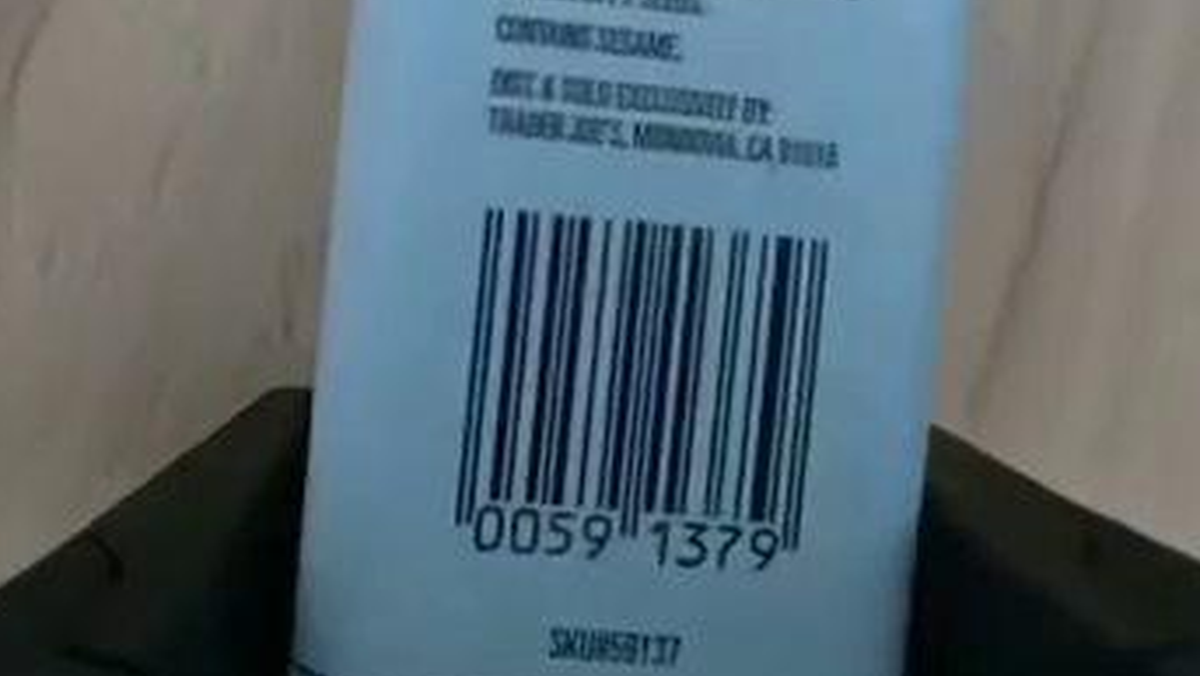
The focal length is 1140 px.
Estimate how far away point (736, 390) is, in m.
0.075
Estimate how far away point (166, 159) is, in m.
0.107
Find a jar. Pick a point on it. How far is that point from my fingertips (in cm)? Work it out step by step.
Where the fingertips would meet: pixel (541, 420), depth ~ 11.0 cm
Jar: pixel (638, 180), depth ~ 7.5 cm
Forward = object depth - fingertip depth = 7.5 - 11.0 = -3.5 cm
Right of the fingertips ~ 0.3 cm
Down from the fingertips ~ -2.2 cm
Total distance = sqrt(forward**2 + right**2 + down**2) = sqrt((-3.5)**2 + 0.3**2 + (-2.2)**2) = 4.1 cm
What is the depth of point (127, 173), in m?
0.106
